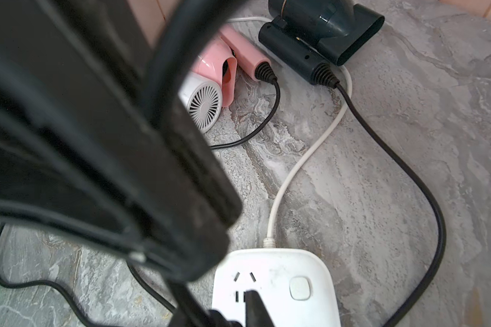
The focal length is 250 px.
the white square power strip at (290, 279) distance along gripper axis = 8 cm
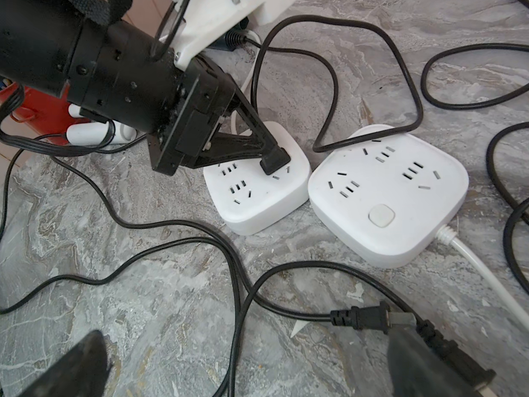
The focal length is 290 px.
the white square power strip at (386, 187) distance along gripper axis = 14 cm
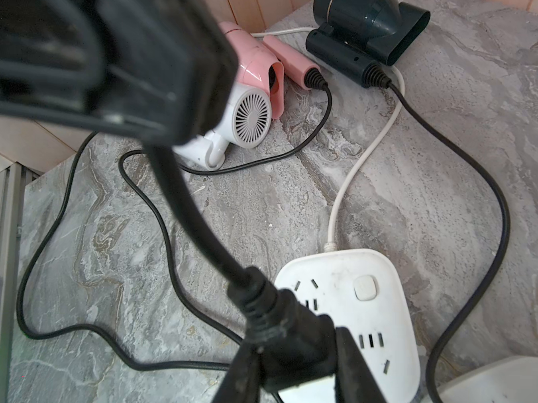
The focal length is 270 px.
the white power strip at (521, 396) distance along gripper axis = 2 cm
